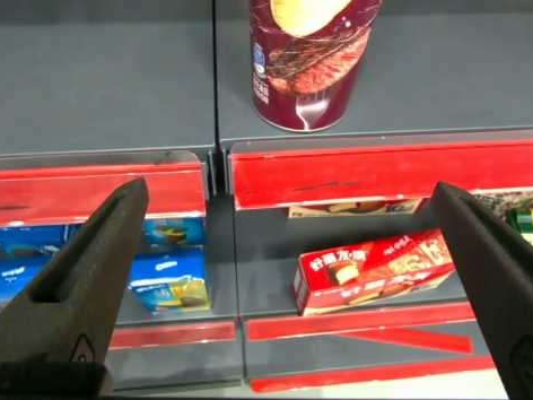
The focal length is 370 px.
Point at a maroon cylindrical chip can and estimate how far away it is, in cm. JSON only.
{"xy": [308, 33], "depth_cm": 19.7}
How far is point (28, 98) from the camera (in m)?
0.263
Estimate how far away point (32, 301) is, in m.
0.075
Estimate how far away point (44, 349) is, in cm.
6.5
